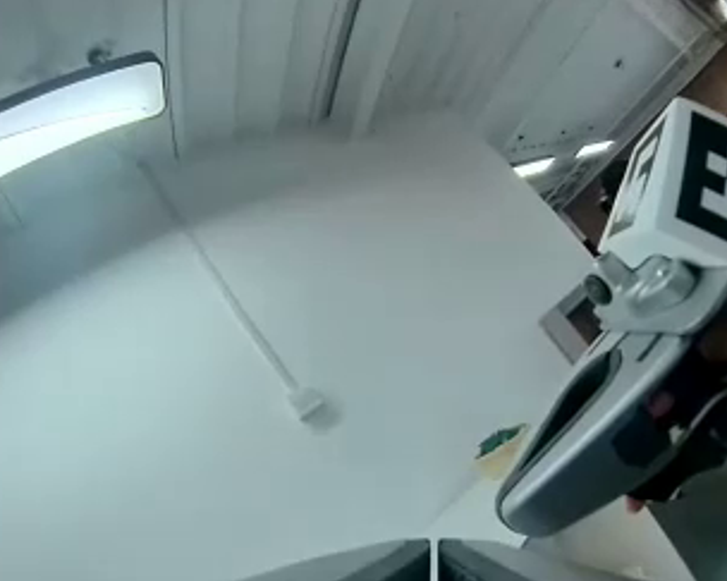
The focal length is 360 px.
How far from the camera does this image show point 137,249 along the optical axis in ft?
4.51

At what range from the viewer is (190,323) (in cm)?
125.5

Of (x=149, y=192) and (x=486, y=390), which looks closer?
(x=486, y=390)

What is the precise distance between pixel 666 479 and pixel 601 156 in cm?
614.8

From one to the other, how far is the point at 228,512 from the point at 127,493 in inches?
12.42

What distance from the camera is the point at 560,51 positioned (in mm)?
2697

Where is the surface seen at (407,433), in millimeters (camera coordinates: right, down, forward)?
(148, 506, 1199)

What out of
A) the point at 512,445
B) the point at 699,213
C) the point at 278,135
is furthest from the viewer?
the point at 278,135

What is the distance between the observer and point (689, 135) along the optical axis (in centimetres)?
9.5

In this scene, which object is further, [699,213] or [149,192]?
[149,192]

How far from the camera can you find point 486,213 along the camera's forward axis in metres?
2.04

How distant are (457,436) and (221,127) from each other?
1786mm

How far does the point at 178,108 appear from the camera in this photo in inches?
59.08

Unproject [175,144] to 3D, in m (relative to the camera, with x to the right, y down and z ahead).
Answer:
(-0.882, -0.696, 1.632)

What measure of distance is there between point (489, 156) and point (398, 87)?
2.540 ft

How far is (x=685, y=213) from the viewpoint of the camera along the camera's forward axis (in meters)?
0.09

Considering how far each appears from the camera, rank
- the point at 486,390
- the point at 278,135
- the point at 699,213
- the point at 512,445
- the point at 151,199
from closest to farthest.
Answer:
1. the point at 699,213
2. the point at 512,445
3. the point at 486,390
4. the point at 151,199
5. the point at 278,135

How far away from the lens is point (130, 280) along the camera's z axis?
1.30 meters

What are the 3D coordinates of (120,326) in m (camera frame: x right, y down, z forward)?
(-0.861, 0.099, 1.192)

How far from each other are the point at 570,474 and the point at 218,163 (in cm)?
192.5

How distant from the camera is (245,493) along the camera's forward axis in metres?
0.98

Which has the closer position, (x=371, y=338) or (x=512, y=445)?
(x=512, y=445)

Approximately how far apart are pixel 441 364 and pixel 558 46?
304.7 centimetres
